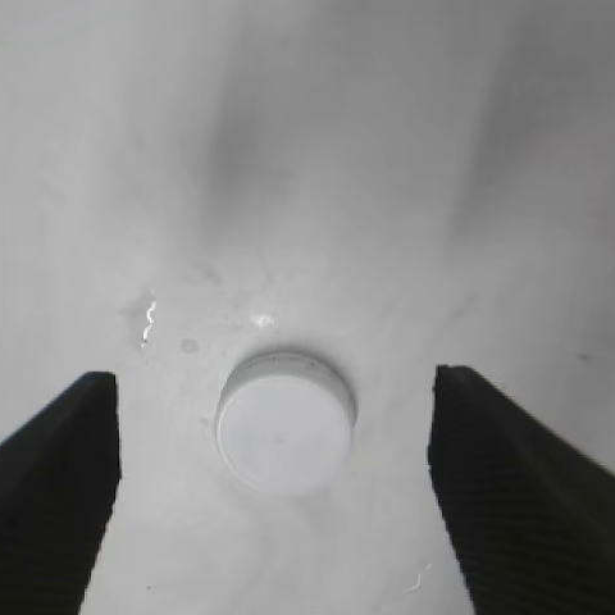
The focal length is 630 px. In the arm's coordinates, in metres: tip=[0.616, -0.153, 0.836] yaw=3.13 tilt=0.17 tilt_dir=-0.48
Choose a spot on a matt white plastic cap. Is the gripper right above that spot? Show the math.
Matt white plastic cap: at (286, 413)
Where the gripper would land: (301, 313)
Error right in the image ≈ -0.004 m
Error up in the image ≈ -0.029 m
Image right, in the arm's axes = (cos(yaw), sin(yaw)) = (cos(3.13), sin(3.13)) = (-1.000, 0.012)
Image up, in the arm's axes = (-sin(yaw), cos(yaw)) = (-0.012, -1.000)
Move = error right · image right + error up · image up = -0.004 · (-1.000, 0.012) + (-0.029) · (-0.012, -1.000) = (0.004, 0.029) m
Target = tip + move = (0.616, -0.153) + (0.004, 0.029) = (0.620, -0.124) m
Distance to move = √(0.004² + 0.029²) = 0.029 m
Lined up (within 0.02 m)? 0.029 ≥ 0.02, so no
